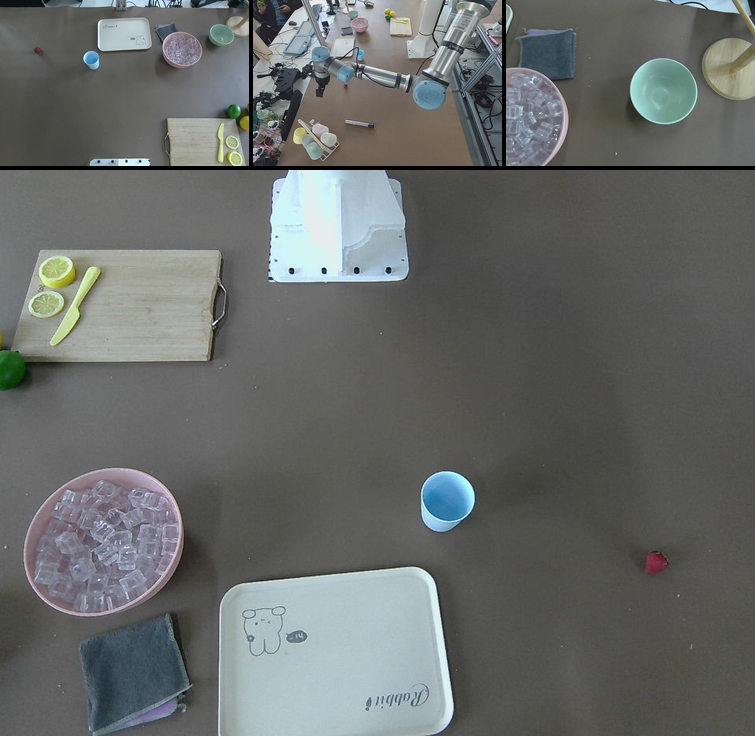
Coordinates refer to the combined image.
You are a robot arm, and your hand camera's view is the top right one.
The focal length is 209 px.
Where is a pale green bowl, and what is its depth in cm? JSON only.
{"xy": [663, 91], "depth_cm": 46.1}
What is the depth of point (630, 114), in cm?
45.7
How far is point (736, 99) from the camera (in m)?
0.47
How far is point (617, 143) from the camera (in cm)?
43.8
